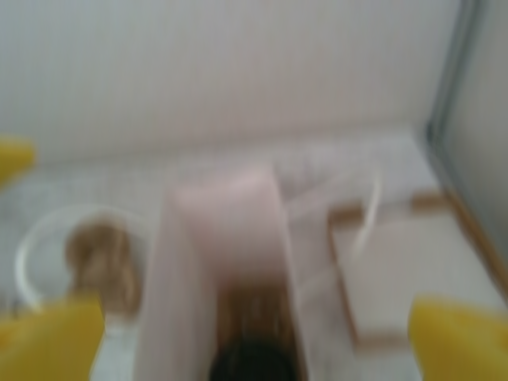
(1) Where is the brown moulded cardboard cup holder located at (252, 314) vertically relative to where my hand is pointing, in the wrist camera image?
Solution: down by 11.5 inches
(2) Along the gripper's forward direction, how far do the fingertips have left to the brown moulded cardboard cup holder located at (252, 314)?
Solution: 11.2 inches
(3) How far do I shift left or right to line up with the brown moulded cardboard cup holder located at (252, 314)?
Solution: left by 0.2 inches
